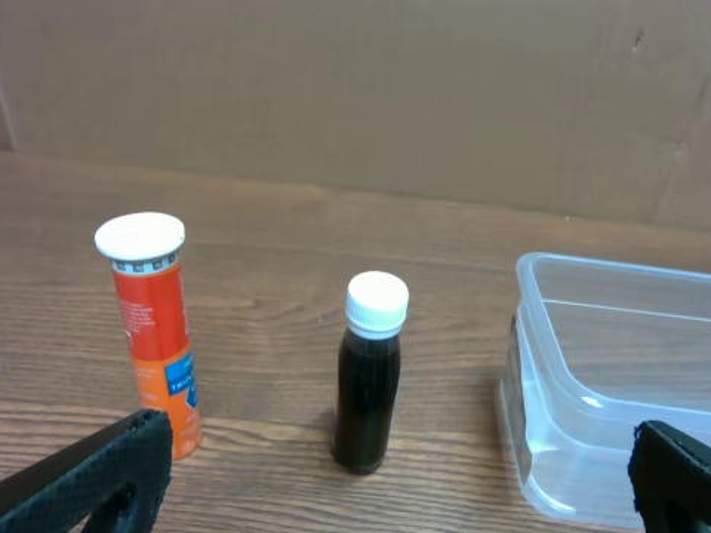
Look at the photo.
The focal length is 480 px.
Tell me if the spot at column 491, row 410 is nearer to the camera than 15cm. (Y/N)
N.
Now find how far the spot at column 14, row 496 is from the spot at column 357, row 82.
About 54.2cm apart.
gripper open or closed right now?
It's open, with the two fingers far apart.
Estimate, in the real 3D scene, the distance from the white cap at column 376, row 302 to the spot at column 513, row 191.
~44.3cm
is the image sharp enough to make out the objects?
yes, mostly clear, slightly soft
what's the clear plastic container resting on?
It's sitting on a brown wood-grain surface.
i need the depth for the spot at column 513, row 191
I'd estimate 60.4cm.
